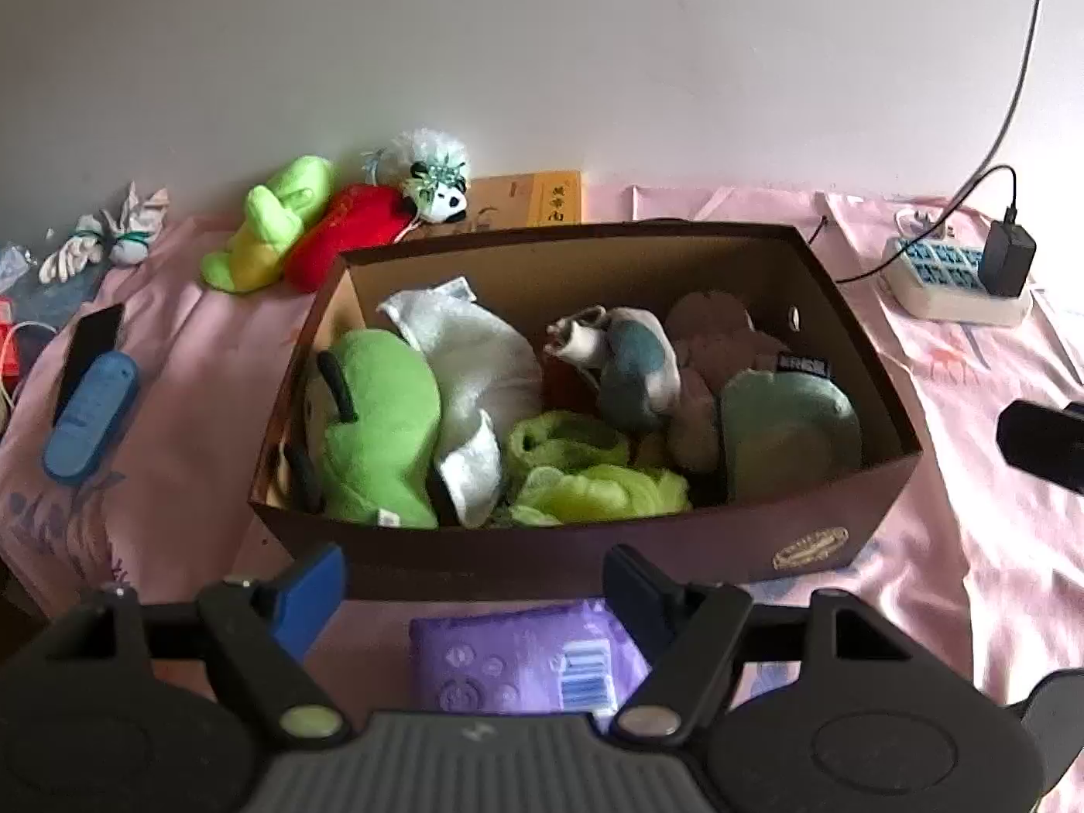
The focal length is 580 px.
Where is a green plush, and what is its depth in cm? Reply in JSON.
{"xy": [372, 399], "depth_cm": 28.0}
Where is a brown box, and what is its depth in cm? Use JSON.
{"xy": [531, 277], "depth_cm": 38.1}
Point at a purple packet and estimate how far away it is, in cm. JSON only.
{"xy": [565, 658], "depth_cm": 22.8}
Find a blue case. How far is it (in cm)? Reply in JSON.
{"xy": [92, 417], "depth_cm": 44.4}
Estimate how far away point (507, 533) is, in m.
0.220
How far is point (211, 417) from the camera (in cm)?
45.2
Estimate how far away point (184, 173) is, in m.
0.641
